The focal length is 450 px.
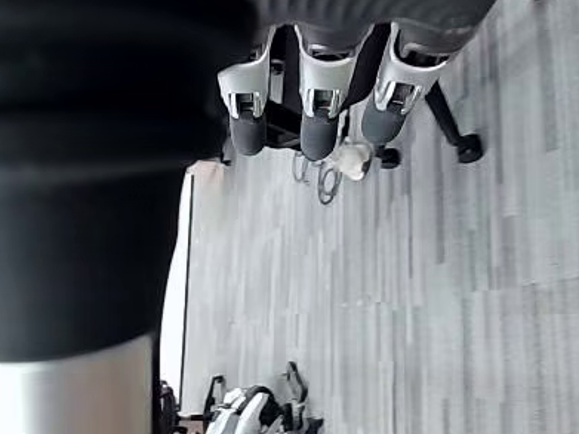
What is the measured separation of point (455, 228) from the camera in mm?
1156

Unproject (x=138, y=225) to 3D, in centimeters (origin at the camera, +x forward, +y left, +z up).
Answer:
(6.2, 2.2, -0.1)

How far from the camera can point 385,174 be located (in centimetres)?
150.8

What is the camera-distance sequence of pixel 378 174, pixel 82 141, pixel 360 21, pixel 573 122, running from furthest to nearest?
pixel 378 174 > pixel 573 122 > pixel 360 21 > pixel 82 141

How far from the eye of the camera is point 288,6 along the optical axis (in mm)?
81

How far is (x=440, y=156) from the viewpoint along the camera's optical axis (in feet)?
4.12

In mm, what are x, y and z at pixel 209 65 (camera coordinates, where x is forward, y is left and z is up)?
(66, 12, 22)

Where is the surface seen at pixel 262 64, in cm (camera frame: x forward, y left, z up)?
(13.9, 0.8, 4.6)

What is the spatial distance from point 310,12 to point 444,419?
119.2 centimetres

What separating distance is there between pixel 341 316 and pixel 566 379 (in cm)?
89.6

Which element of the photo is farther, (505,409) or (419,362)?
(419,362)

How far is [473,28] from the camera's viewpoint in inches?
3.87

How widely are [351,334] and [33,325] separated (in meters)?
1.59

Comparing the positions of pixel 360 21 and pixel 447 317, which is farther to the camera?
pixel 447 317

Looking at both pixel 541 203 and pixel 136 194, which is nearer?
pixel 136 194

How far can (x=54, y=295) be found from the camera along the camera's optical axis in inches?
2.26

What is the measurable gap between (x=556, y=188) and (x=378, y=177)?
2.190 ft

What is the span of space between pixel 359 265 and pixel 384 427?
53.8cm

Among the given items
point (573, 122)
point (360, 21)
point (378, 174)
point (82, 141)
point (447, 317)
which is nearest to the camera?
point (82, 141)

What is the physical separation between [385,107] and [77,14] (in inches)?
5.32

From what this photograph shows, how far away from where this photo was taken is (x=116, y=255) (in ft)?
0.20

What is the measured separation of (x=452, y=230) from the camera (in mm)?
1167

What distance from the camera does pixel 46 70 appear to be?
0.05 meters
